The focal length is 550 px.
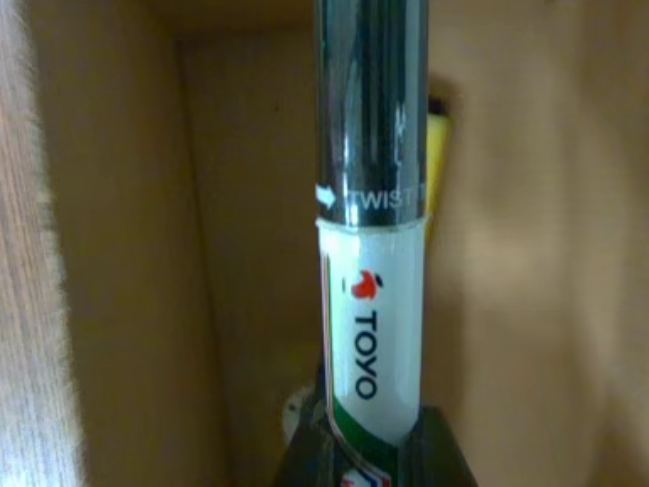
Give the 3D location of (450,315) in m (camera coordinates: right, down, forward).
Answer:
(0.047, 0.027, 0.200)

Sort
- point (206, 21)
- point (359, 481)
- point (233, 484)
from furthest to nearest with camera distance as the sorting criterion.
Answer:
1. point (233, 484)
2. point (206, 21)
3. point (359, 481)

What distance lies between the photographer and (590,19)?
0.600ft

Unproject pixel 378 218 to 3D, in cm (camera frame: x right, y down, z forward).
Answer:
(0.7, -0.3, 7.3)

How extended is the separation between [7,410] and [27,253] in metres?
0.058

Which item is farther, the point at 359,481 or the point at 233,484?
the point at 233,484

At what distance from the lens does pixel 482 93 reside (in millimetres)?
193

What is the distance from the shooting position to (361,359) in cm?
7.7

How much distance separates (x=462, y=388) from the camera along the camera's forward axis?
202 millimetres

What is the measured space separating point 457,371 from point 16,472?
0.545 feet

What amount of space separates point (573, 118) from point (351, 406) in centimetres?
16.0

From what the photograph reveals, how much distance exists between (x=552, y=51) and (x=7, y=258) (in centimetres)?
21.0

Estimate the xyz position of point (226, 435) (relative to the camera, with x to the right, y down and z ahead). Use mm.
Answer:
(-35, 70, 205)

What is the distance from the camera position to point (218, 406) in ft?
0.664

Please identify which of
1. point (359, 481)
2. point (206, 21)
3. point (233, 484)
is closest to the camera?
point (359, 481)

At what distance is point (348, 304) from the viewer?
0.248 ft

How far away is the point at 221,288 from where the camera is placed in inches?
7.92

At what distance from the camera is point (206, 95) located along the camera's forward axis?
0.196 meters

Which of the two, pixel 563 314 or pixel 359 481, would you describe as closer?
pixel 359 481

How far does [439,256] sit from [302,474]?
0.139 meters

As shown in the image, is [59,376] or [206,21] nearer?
[206,21]

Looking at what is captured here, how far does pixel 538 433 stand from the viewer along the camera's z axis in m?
0.202

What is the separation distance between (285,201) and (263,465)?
0.097 meters
